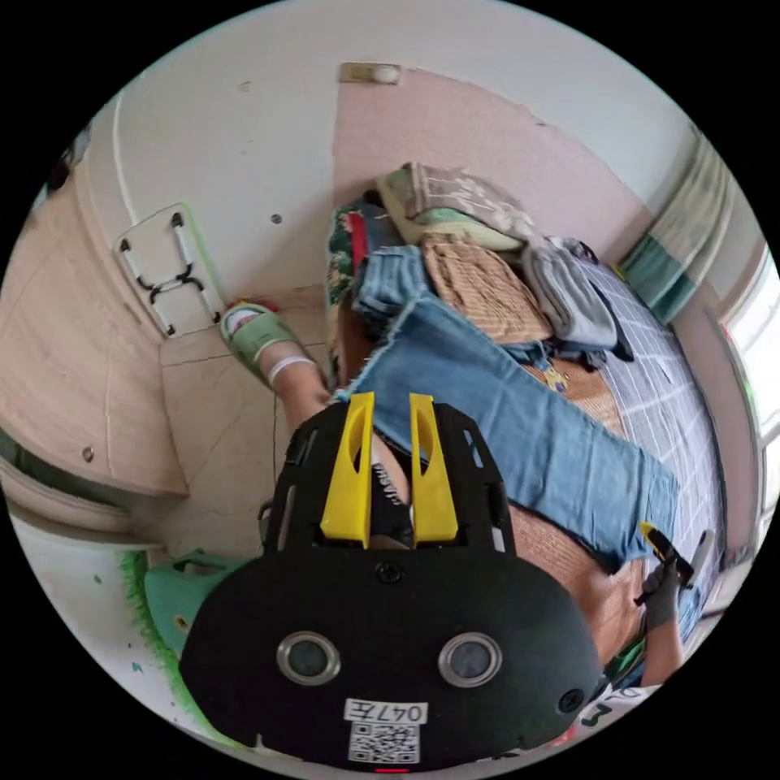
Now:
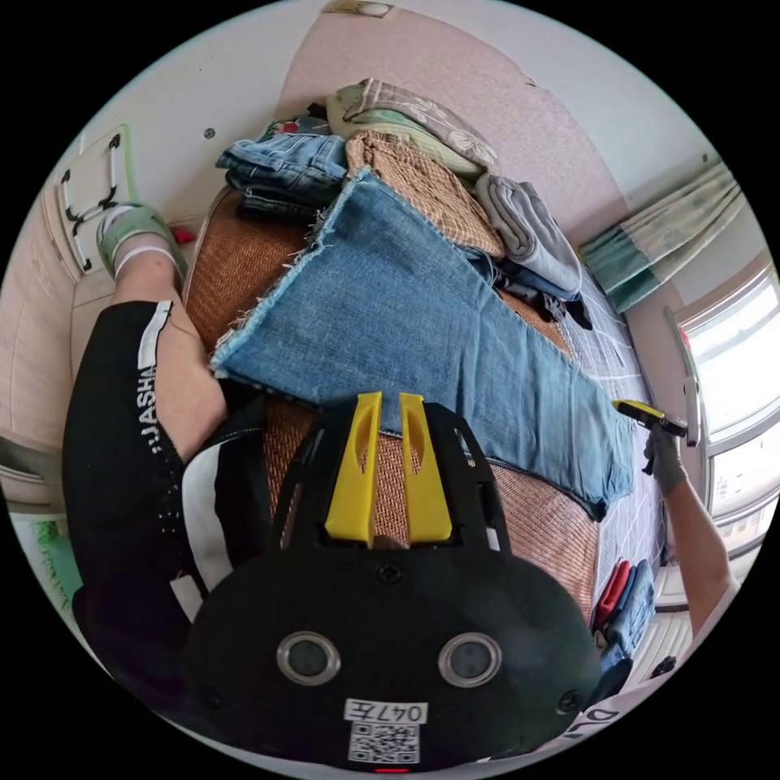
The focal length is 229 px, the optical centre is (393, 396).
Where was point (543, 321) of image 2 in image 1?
[587, 372]
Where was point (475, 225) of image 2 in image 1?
[529, 318]
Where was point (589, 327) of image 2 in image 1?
[632, 359]
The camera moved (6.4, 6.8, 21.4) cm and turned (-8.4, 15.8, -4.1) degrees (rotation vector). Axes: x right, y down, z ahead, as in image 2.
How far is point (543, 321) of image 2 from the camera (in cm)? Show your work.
In image 1: (587, 372)
Lens distortion: too large to triangulate
Depth by eye ≈ 52.6 cm
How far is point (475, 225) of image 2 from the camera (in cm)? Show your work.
In image 1: (529, 318)
Lens distortion: too large to triangulate
Depth by eye ≈ 35.7 cm
